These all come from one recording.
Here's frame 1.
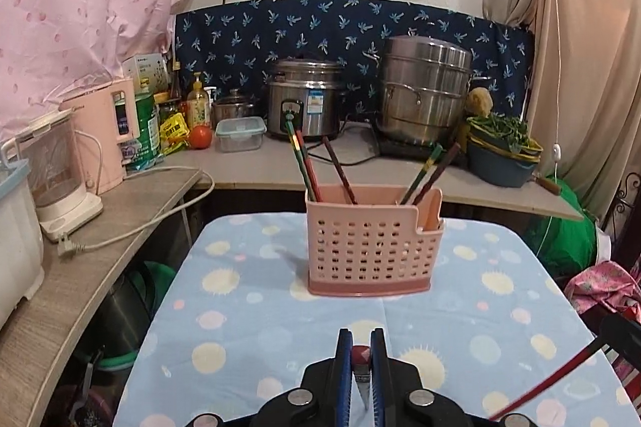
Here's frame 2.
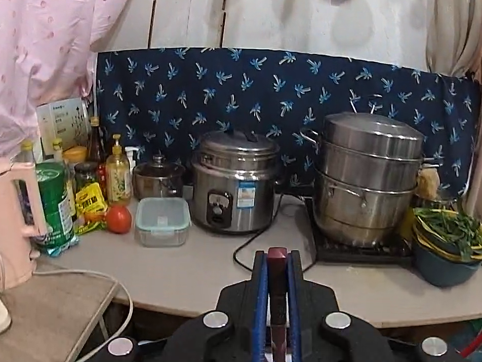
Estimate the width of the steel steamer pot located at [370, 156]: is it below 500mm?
Yep.

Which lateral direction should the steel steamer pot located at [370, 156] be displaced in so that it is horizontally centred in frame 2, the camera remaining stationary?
left

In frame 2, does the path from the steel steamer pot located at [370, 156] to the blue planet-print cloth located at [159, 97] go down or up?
up

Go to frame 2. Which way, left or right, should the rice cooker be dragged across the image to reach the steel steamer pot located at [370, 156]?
right

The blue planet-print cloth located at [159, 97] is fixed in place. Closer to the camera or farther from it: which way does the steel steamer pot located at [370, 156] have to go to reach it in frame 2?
farther

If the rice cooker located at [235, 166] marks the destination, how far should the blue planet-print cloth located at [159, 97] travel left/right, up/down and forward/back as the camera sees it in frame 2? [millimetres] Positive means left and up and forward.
[-310, -256, -220]

